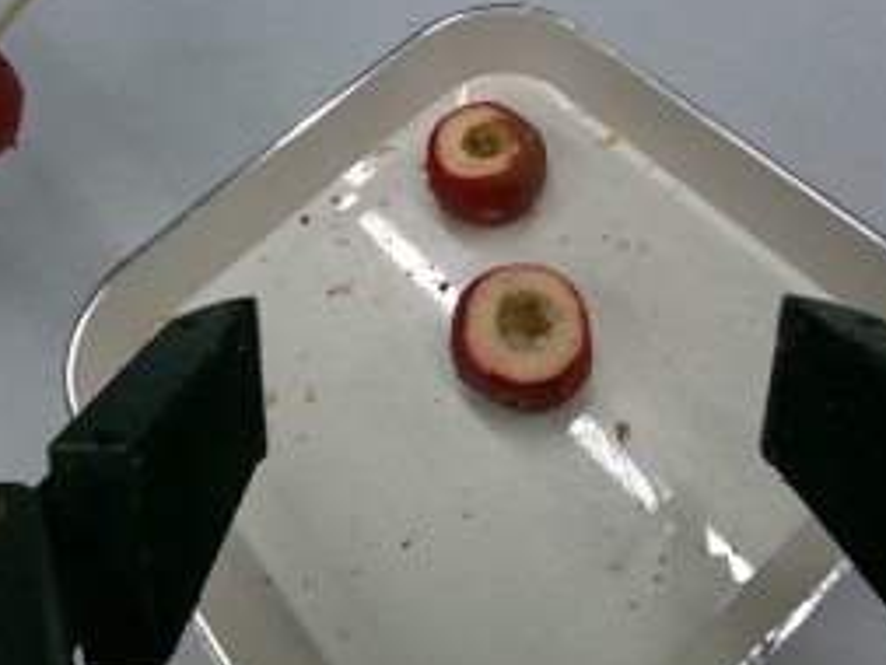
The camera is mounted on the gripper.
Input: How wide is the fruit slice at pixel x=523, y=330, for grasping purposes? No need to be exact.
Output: 3 cm
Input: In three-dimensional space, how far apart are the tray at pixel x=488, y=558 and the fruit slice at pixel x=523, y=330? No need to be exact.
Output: 5 cm
